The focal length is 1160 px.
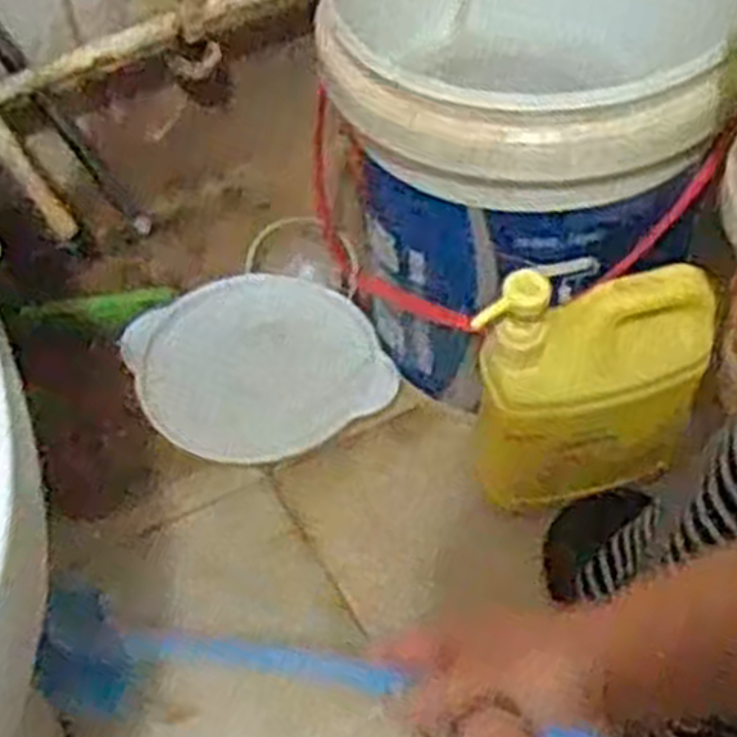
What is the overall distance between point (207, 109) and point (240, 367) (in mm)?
293

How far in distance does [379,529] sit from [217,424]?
16.4 centimetres

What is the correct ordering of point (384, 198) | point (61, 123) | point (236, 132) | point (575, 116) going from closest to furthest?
point (575, 116)
point (384, 198)
point (61, 123)
point (236, 132)

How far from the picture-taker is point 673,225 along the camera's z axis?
813mm

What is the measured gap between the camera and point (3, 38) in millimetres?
949

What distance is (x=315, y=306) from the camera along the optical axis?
3.473 ft

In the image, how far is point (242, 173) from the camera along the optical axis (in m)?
1.200

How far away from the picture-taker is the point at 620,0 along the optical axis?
91.2 centimetres

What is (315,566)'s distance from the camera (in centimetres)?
91.7

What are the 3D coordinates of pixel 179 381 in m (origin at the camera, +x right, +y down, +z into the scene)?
(-0.161, 0.011, 0.987)

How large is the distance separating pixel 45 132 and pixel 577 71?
46.2 cm

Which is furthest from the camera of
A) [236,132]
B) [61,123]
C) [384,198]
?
[236,132]

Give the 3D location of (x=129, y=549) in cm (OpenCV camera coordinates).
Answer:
(-19.1, 14.4, 91.5)

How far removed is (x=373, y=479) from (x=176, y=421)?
172 millimetres

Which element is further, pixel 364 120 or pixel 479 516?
pixel 479 516

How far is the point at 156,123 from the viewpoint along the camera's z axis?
1.134 m

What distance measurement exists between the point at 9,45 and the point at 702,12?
1.788 ft

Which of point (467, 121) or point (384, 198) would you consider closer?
point (467, 121)

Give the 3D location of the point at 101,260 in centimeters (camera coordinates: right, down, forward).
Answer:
(-26.1, -10.5, 113.7)

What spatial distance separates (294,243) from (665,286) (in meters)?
0.444

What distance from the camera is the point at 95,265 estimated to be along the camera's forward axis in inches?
44.68

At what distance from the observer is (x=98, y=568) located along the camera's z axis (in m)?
0.892
